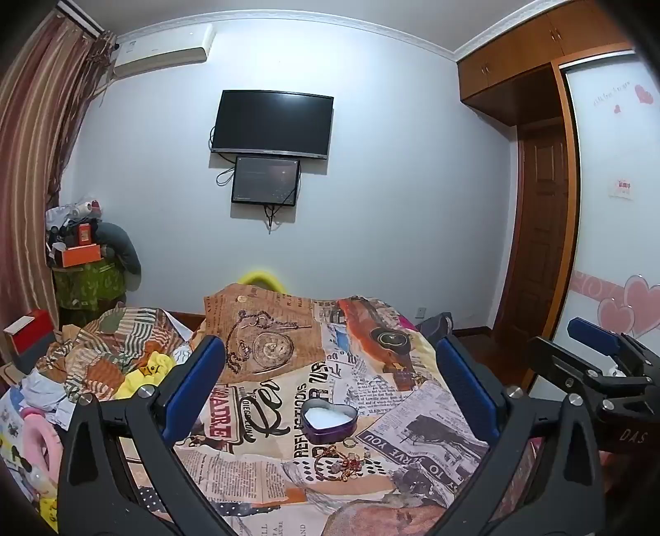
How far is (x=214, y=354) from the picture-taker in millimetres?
98

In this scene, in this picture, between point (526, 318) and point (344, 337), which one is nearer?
point (344, 337)

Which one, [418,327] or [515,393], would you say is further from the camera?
[418,327]

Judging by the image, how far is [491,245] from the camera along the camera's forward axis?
6.324 feet

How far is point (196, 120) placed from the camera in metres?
1.310

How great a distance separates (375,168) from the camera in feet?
5.263

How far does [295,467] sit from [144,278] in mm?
1744

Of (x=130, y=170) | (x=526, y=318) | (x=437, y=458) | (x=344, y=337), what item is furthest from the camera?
(x=526, y=318)

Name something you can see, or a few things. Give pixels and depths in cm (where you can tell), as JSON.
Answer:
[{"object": "yellow plush toy", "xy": [153, 369], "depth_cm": 52.3}, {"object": "red box", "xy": [29, 334]}, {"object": "small ring", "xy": [349, 442]}, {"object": "newspaper-print bedspread", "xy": [413, 445], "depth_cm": 33.4}, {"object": "wardrobe", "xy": [611, 206]}, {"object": "purple heart-shaped tin", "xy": [329, 421], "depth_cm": 38.0}]

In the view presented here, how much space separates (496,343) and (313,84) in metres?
2.603

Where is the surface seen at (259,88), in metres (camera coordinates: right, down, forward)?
(-0.472, -1.183, 1.342)

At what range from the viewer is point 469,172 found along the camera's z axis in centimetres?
173.6

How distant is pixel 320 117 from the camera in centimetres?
140.4

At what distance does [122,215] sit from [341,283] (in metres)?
1.667

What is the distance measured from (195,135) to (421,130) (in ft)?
5.222

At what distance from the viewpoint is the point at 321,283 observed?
1711mm

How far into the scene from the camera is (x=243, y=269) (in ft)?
5.211

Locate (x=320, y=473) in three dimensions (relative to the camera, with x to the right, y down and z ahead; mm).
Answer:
(-14, 290, 264)
